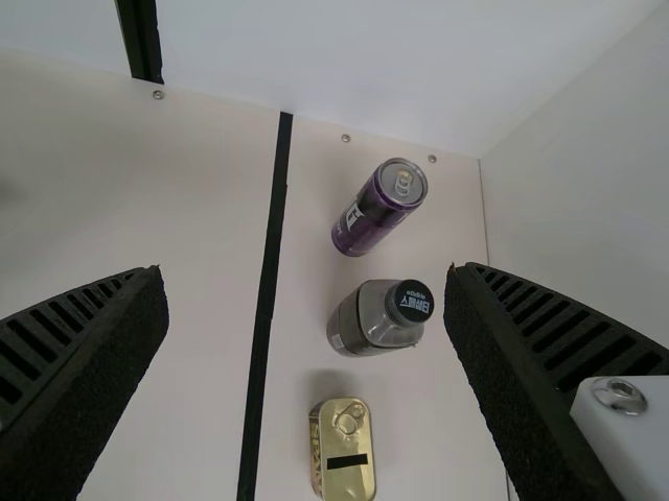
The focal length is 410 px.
Prompt: Could a parallel gripper set to 10 centimetres close around the can at (395, 190)? (Y/N)
Response: Y.

Prompt: From where this photo was taken, how far away is the bottle at (382, 317)?
Response: 36.3 centimetres or so.

Prompt: The can at (395, 190) is how far from the camera?
Response: Depth: 40.2 centimetres.

